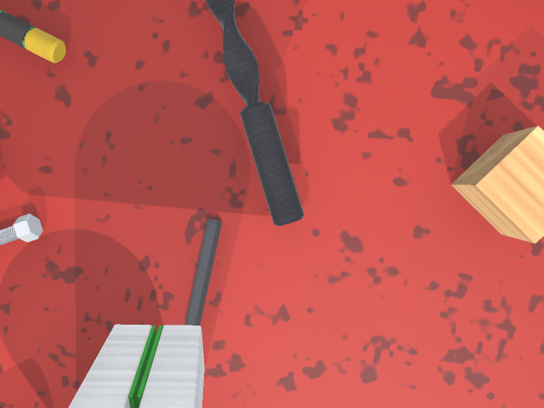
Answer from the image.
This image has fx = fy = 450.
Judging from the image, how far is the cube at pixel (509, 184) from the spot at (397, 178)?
Roughly 40 mm in a straight line.
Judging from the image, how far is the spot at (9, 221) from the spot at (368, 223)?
Roughly 148 mm in a straight line.
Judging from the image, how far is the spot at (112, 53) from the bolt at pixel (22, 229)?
Roughly 79 mm in a straight line.
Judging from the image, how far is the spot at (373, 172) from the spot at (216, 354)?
Roughly 96 mm in a straight line.
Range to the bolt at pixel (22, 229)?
That's 177 mm.
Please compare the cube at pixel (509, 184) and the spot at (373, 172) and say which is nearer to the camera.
The cube at pixel (509, 184) is in front.
